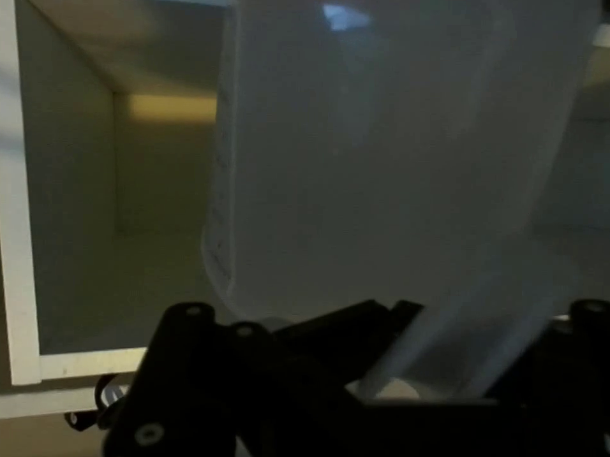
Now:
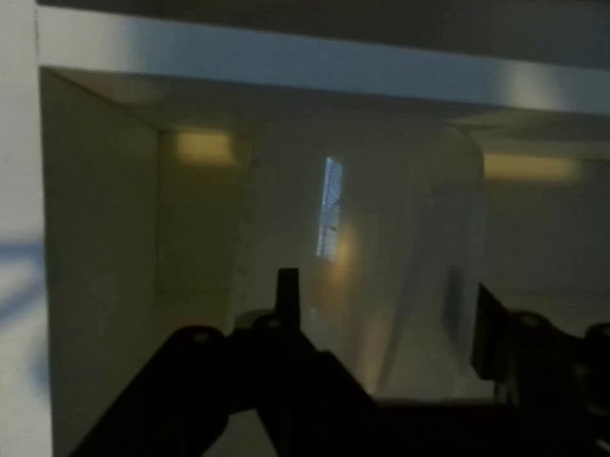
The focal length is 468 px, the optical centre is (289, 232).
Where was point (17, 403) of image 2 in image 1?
[9, 191]
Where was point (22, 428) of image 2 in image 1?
[12, 207]
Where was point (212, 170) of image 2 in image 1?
[162, 126]
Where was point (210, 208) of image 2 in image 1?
[162, 158]
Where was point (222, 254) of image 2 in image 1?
[174, 199]
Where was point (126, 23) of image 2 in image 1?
out of view
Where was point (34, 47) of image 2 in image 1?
out of view
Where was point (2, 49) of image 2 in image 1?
out of view
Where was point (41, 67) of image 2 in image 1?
out of view
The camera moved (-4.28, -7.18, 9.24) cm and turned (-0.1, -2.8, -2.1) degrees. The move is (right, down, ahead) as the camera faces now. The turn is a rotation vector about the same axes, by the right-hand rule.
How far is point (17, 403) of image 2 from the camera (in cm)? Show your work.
Match in image 1: (9, 191)
Lens distortion: small
With the camera's turn undone = (9, 191) rotated by (0.1, 2.8, 2.1) degrees = (41, 182)
Parallax in y = 182 − 403 = -221 px
Pixels from centre = 182 − 232 = -50 px
Depth = (focal length × move down − pixels from centre × move ahead) ÷ parallax = (468 × (-7.18) − (-50) × 9.24) ÷ (-221) = (-3360.24 − (-462)) ÷ (-221) = -2898.24 ÷ (-221) = 13.1 cm
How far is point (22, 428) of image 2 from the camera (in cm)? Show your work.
Match in image 1: (12, 207)
Lens distortion: small
With the camera's turn undone = (12, 207) rotated by (0.1, 2.8, 2.1) degrees = (43, 197)
Parallax in y = 197 − 428 = -231 px
Pixels from centre = 197 − 232 = -35 px
Depth = (focal length × move down − pixels from centre × move ahead) ÷ parallax = (468 × (-7.18) − (-35) × 9.24) ÷ (-231) = (-3360.24 − (-323.4)) ÷ (-231) = -3036.84 ÷ (-231) = 13.1 cm
